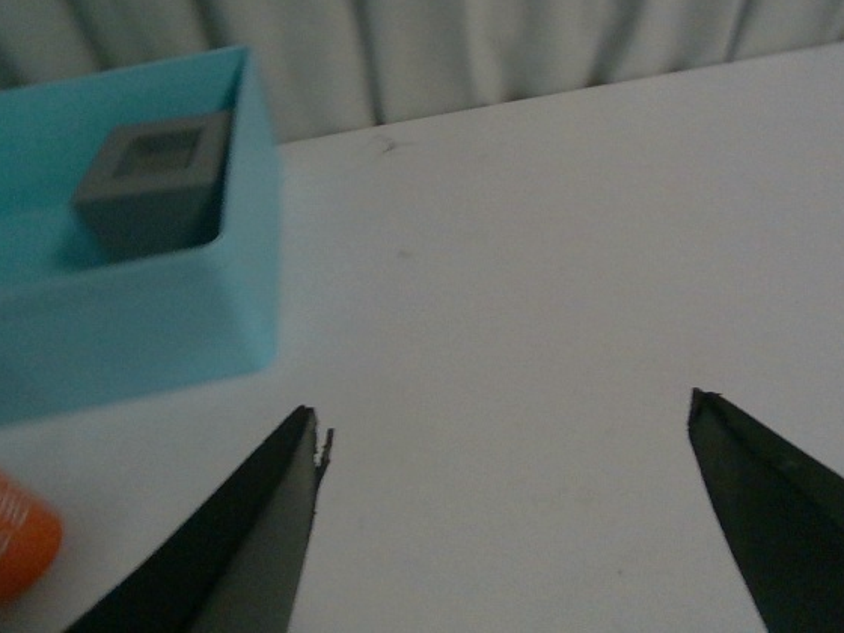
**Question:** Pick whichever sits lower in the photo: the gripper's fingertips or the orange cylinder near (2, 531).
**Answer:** The orange cylinder near (2, 531)

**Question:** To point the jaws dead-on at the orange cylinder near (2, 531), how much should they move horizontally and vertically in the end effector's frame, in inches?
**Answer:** 7.7 in left; 6.1 in down

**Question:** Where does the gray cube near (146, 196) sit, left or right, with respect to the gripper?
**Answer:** Left

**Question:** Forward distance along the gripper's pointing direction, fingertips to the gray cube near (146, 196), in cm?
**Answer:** About 25.6 cm

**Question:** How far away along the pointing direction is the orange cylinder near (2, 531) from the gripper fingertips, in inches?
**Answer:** About 3.7 in

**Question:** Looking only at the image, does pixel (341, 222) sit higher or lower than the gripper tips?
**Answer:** Higher

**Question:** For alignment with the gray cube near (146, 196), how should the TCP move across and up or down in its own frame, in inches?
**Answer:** 7.0 in left; 2.6 in down

